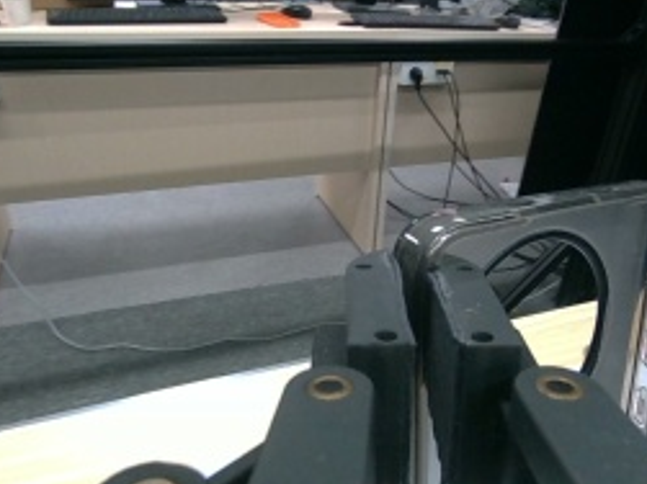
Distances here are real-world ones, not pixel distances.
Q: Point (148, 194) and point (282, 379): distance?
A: 2.02 m
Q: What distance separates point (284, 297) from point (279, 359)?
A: 0.29 m
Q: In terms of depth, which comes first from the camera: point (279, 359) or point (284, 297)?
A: point (279, 359)
